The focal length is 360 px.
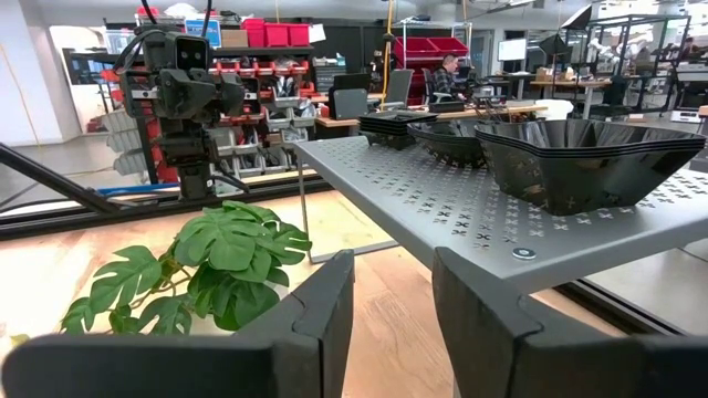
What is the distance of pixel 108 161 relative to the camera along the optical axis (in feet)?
11.537

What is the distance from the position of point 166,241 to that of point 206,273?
0.356 meters

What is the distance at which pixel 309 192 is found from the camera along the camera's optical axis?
2.346ft

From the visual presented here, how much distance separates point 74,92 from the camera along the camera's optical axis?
424.6cm

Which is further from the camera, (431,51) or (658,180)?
(431,51)

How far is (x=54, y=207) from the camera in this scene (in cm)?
62.7

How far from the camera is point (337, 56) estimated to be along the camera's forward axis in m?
4.402

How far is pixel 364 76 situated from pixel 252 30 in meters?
0.722

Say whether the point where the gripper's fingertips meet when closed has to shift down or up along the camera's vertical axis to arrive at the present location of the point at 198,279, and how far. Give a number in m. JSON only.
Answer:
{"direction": "down", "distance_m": 0.031}

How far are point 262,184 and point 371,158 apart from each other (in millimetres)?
455

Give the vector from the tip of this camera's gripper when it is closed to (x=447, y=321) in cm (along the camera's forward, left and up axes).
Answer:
(-1.8, -1.3, -1.2)

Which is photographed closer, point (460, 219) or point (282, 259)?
point (460, 219)

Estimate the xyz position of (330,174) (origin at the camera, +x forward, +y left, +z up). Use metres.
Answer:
(0.293, 0.021, 0.022)

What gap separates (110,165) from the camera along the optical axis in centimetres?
344.5

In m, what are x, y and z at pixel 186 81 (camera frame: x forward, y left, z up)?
(0.440, 0.209, 0.148)

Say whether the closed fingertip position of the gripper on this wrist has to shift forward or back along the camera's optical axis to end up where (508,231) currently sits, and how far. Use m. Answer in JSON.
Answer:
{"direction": "forward", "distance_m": 0.065}

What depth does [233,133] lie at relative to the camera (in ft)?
7.155

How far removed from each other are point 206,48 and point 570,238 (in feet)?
1.647

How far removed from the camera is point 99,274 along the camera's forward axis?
0.848 feet

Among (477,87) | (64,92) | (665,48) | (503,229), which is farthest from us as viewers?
(665,48)

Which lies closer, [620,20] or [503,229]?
[503,229]

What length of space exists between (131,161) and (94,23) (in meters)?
2.770

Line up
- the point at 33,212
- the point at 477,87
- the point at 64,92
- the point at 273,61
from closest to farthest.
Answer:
the point at 33,212 < the point at 273,61 < the point at 477,87 < the point at 64,92

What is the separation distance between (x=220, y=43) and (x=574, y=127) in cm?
214.3

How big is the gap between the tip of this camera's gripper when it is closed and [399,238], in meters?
0.079

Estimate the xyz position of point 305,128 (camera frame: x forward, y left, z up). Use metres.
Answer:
(2.257, 0.313, 0.452)

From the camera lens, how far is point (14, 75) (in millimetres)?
3865
